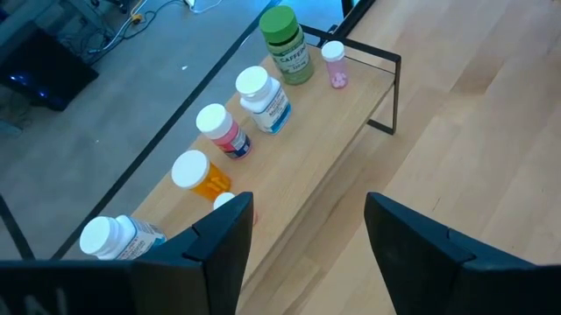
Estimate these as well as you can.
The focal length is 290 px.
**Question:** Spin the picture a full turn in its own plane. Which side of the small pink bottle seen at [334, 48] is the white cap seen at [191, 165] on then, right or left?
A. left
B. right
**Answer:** A. left

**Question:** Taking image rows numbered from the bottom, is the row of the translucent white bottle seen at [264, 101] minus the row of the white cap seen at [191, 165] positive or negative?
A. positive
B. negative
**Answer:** A. positive

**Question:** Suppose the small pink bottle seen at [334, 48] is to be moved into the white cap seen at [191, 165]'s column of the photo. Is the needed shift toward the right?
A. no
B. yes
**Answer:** A. no

